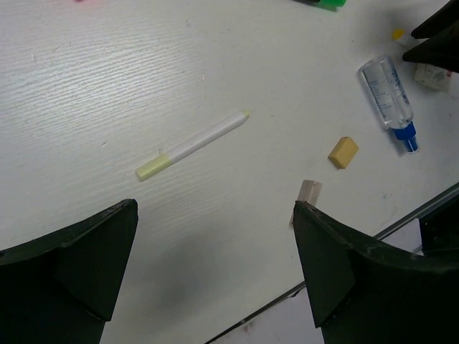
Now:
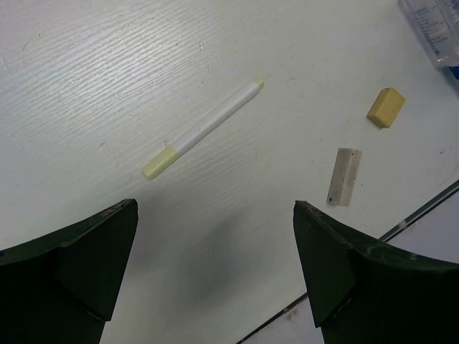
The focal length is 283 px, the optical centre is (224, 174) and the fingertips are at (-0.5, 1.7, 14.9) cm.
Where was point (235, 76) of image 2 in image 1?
[227, 106]
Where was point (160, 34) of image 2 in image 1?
[171, 61]
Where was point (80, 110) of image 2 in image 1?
[91, 110]
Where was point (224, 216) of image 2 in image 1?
[199, 224]
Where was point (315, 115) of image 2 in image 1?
[287, 148]
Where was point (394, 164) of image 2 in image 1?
[347, 200]
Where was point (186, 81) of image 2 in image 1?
[186, 103]
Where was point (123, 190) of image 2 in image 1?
[115, 187]
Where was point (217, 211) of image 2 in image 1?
[195, 219]
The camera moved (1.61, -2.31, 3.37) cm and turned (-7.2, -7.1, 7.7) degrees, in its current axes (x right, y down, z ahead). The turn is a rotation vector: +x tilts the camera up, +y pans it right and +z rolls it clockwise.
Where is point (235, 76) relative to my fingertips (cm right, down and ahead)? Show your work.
Same point in image 1: (227, 106)
Lens distortion: small
Without the rotation = (227, 106) rotated by (7.2, 7.1, -7.7) degrees = (251, 64)
Disparity in x = 251 - 235 = 16 px
Pixels from centre = 251 - 224 = 27 px
Depth = (focal length × move right - pixels from centre × move ahead) / disparity = (283 × 1.61 - 27 × 3.37) / 16 = (455.63 - 90.99) / 16 = 364.64 / 16 = 22.8 cm
Right of the camera = (x - centre x) × depth / focal length = (235 - 224) × 22.8 / 283 = 0.9 cm
Down from the camera = (y - centre y) × depth / focal length = (76 - 174) × 22.8 / 283 = -7.9 cm
Offset = (right, down, depth) - fingertips = (0.9, -7.9, 22.8) - (-0.5, 1.7, 14.9) = (1.4, -9.6, 7.9) cm
Between the fingers? no
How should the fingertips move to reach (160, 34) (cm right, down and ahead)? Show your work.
Same point in image 1: (171, 61)
Lens distortion: small
Without the rotation = (171, 61) rotated by (7.2, 7.1, -7.7) degrees = (187, 26)
Disparity in x = 187 - 160 = 27 px
Pixels from centre = 187 - 224 = -37 px
Depth = (focal length × move right - pixels from centre × move ahead) / disparity = (283 × 1.61 - (-37) × 3.37) / 27 = (455.63 - (-124.69)) / 27 = 580.32 / 27 = 21.5 cm
Right of the camera ≈ -4.9 cm
Down from the camera ≈ -10.8 cm
Offset = (right, down, depth) - fingertips = (-4.9, -10.8, 21.5) - (-0.5, 1.7, 14.9) = (-4.4, -12.5, 6.6) cm
Between the fingers? no
